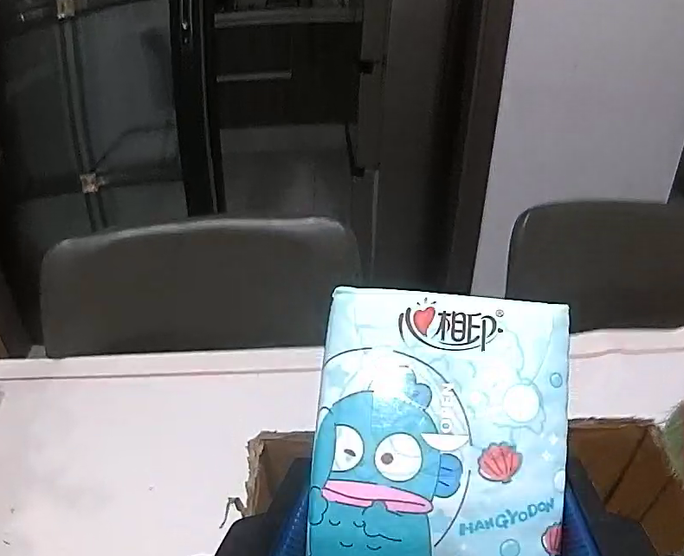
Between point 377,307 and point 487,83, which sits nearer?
point 377,307

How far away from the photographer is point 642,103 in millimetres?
1214

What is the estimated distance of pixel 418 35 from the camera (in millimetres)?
1356

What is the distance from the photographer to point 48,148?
1348mm

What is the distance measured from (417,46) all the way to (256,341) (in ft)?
3.653

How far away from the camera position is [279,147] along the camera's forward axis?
314.1cm

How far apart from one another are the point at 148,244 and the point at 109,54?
0.963 meters

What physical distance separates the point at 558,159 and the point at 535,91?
21.0 centimetres

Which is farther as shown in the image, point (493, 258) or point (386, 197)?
point (386, 197)

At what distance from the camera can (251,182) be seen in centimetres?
273.2

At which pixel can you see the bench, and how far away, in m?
[128,439], 0.452 m

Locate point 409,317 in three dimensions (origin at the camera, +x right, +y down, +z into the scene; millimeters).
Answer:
(13, 8, 106)

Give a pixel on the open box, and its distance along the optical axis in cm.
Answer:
(623,469), 28.8 cm

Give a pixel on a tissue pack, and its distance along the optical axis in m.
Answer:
[435,465], 0.094 m

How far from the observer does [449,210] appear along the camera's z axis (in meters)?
1.482

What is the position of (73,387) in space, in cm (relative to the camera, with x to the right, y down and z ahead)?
(-29.1, 10.7, 51.0)

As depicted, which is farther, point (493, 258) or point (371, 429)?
point (493, 258)

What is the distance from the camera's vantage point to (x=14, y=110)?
49.94 inches

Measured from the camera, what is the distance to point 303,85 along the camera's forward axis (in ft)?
10.029

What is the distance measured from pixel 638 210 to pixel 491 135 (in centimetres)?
73.0
